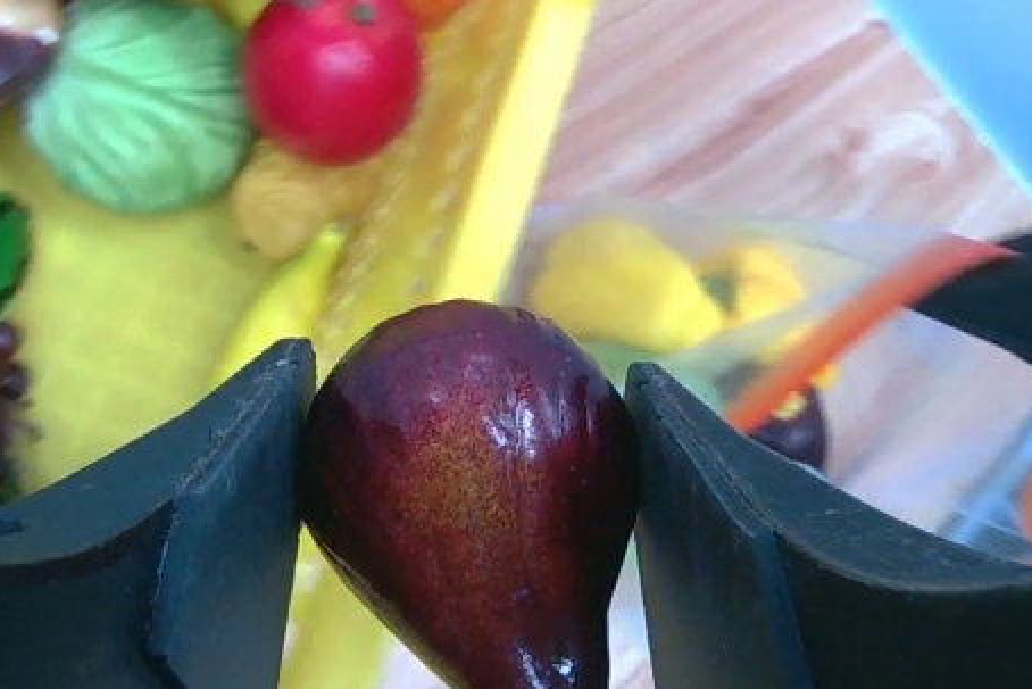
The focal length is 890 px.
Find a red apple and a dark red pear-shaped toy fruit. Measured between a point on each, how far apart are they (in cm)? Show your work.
Red apple: at (333, 64), depth ≈ 35.1 cm
Dark red pear-shaped toy fruit: at (467, 492), depth ≈ 11.6 cm
Difference across the image ≈ 12.1 cm
Depth difference = 35.1 − 11.6 = 23.5 cm
Distance = √(difference across the image² + depth difference²) = √(12.1² + 23.5²) = 26.4 cm
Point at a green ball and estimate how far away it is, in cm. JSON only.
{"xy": [137, 98], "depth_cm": 36.2}
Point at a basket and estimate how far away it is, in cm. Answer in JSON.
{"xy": [505, 139], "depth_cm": 23.3}
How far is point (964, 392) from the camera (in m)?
0.55
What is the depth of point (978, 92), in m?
0.68
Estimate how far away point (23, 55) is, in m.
0.34
